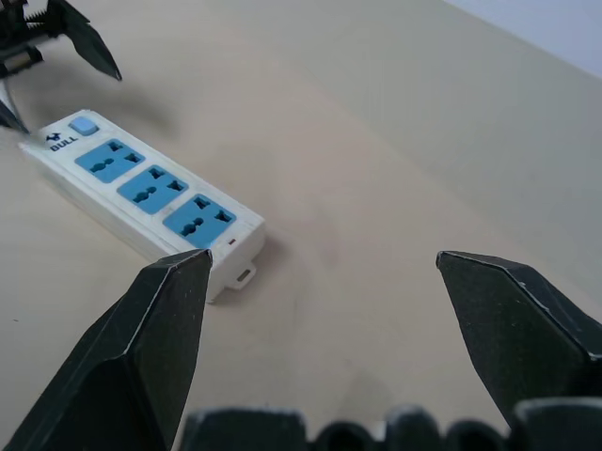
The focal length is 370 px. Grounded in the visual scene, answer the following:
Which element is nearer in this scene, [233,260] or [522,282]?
[522,282]

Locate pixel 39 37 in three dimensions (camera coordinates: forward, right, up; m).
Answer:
(0.283, -0.196, 0.145)

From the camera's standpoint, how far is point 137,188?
0.24m

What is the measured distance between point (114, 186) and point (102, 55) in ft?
0.40

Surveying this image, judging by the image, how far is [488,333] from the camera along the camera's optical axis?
0.260 feet

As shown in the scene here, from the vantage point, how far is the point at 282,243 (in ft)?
0.89

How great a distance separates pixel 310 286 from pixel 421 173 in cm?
16.9

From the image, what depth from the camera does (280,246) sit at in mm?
268

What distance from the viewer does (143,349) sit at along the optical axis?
61 millimetres

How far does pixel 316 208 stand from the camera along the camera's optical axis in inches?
11.71

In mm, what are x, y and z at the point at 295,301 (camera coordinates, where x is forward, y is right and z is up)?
(242, 0, -49)

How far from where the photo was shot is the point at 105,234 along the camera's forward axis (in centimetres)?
25.3

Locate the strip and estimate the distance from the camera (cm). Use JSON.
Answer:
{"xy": [141, 194], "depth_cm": 24.4}

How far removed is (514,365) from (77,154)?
27.9cm

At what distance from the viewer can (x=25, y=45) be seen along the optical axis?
0.931 ft

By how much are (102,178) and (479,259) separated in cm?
23.9

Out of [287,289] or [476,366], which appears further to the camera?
[287,289]
